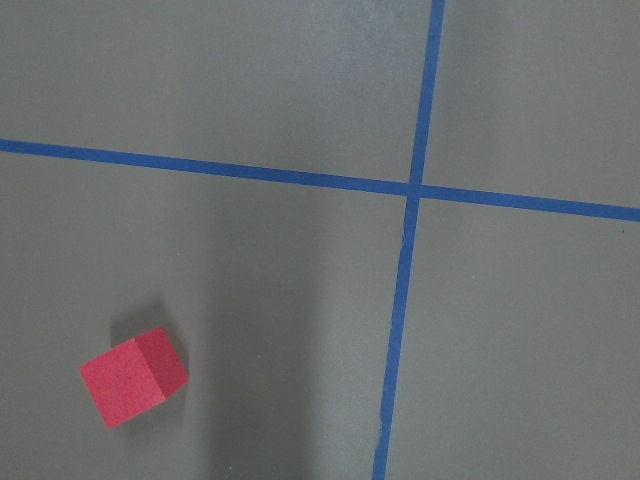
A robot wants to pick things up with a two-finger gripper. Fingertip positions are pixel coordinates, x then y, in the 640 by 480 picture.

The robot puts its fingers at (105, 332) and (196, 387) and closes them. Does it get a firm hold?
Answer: Yes

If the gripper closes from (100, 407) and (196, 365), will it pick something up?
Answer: Yes

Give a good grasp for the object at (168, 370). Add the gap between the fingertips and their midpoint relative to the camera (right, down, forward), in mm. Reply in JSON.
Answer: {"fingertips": [[113, 329], [179, 407]], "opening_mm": 79, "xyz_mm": [-136, 102, 360]}

